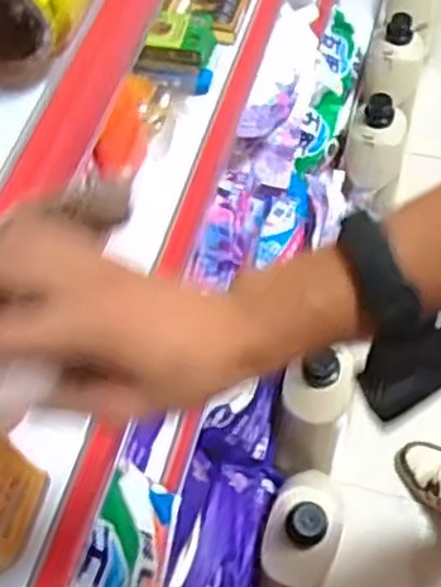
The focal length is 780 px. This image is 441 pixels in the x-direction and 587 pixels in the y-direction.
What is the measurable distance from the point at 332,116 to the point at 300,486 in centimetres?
76.9

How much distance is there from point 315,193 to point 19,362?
3.916ft

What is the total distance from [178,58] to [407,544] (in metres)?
1.019

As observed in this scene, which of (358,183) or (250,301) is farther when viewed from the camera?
(358,183)

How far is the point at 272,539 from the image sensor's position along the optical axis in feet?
3.753

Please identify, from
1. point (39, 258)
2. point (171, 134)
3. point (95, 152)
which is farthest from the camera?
point (171, 134)

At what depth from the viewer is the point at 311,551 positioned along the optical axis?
3.751 feet

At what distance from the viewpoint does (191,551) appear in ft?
3.961

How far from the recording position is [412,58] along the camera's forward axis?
1598mm

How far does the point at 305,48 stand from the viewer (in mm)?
1157

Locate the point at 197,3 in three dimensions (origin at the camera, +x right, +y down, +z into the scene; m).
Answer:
(-0.028, -0.343, 0.898)

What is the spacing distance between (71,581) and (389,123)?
3.447 feet

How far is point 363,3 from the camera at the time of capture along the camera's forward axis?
1.947 m

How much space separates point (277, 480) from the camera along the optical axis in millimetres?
1326

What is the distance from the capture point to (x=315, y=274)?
407mm

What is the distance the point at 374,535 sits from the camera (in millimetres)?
1433

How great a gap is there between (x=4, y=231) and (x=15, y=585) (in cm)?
35.4

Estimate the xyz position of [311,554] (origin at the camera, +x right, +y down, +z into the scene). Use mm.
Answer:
(131, 365, 1142)

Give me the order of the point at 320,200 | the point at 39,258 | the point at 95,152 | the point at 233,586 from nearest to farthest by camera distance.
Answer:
the point at 39,258 → the point at 95,152 → the point at 233,586 → the point at 320,200

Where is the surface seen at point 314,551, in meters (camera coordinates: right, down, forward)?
(0.134, 0.360, 1.143)

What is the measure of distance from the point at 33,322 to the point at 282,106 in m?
0.774

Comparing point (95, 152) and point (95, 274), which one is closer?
point (95, 274)

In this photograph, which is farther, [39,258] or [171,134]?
[171,134]
